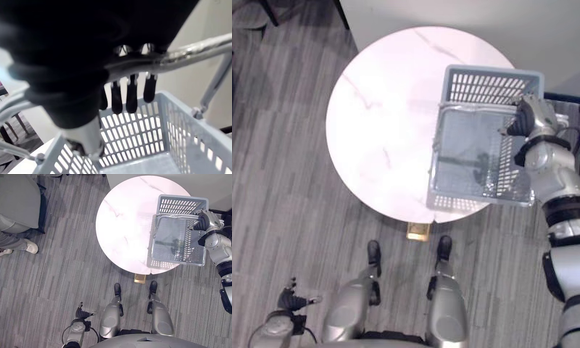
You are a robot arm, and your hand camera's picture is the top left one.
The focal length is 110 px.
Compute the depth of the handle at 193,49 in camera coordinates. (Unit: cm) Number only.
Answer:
7.5
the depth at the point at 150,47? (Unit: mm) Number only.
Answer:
80
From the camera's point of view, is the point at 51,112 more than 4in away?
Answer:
No
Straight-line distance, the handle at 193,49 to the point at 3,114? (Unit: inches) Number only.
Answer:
5.4
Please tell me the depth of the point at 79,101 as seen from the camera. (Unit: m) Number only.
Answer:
0.061
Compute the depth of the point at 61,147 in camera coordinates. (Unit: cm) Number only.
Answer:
22.2
